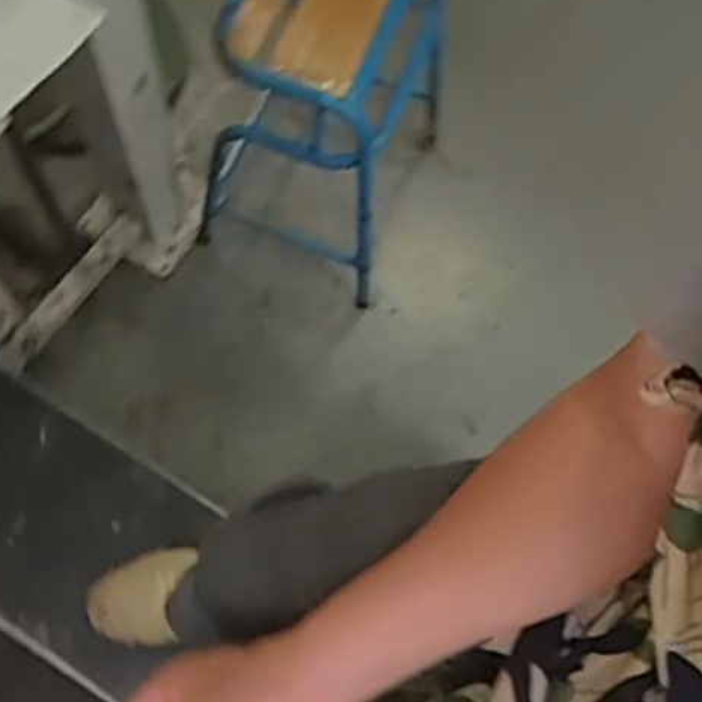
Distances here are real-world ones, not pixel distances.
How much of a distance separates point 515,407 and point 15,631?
100.1cm

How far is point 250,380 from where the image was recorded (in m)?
1.461

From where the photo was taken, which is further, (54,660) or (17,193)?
(17,193)

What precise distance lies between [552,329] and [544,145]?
0.375 m

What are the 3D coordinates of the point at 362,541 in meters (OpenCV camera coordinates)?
(0.007, 0.120, 0.553)

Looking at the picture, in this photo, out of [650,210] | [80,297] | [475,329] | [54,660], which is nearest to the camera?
[54,660]

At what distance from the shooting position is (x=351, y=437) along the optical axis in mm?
1563

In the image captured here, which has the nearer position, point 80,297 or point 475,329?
point 80,297

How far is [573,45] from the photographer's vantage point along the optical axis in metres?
1.804

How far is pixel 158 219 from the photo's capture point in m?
1.521

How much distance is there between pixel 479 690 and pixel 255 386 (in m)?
0.943

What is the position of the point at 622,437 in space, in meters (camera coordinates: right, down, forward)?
(0.149, 0.048, 0.487)

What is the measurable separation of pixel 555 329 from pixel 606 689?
4.212 feet

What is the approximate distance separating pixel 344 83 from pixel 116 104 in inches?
13.42

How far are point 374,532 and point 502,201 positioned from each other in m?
1.275

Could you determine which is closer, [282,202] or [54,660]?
[54,660]

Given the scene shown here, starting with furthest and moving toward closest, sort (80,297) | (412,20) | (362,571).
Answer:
(80,297) → (412,20) → (362,571)

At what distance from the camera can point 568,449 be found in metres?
0.493

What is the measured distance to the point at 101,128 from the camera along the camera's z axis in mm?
1254

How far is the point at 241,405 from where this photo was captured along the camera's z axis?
1.452 m

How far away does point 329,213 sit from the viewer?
60.34 inches

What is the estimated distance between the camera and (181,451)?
4.591ft

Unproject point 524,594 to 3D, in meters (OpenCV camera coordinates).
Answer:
(0.098, 0.137, 0.499)
